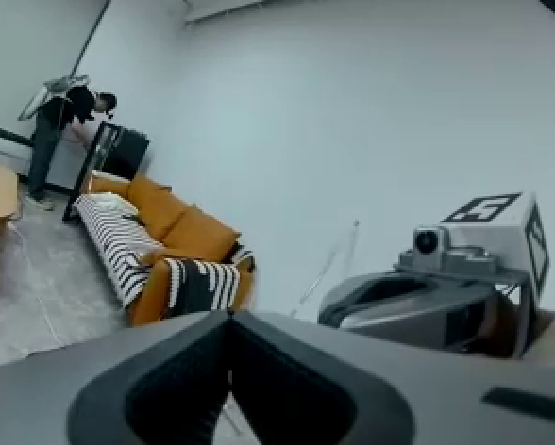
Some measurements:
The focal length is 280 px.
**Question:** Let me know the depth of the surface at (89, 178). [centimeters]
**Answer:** Its depth is about 214.9 centimeters.

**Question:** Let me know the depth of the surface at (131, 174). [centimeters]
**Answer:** It's about 276.8 centimeters away.

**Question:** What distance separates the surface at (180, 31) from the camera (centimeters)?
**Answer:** The depth is 299.0 centimeters.

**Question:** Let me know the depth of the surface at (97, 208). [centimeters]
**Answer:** Its depth is about 196.5 centimeters.

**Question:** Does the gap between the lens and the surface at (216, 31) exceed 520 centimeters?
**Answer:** No.

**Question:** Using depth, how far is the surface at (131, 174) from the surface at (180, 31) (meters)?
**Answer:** ~2.001 meters

